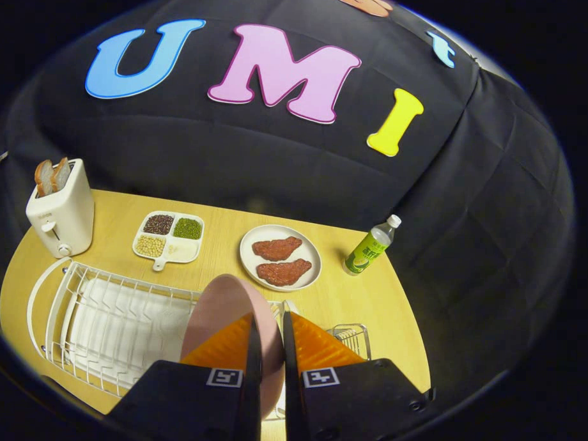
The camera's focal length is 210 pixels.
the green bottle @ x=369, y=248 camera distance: 467mm
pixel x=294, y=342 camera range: 95mm
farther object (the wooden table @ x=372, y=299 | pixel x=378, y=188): pixel x=378, y=188
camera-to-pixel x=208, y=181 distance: 548mm
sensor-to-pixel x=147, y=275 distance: 319mm
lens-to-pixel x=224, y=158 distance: 512mm
